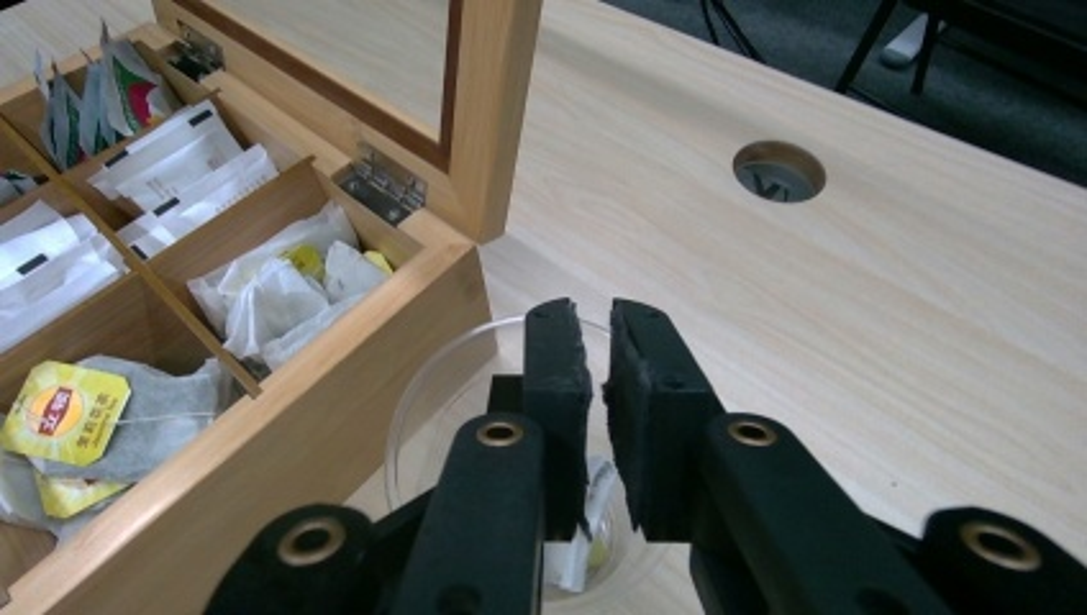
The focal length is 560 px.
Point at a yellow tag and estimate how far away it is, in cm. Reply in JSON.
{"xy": [73, 398], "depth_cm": 17.2}
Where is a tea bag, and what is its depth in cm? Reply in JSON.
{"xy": [175, 403], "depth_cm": 17.2}
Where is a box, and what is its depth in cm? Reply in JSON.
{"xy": [288, 454], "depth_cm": 17.0}
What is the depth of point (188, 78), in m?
0.25
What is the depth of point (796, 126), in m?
0.33
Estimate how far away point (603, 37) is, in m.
0.39
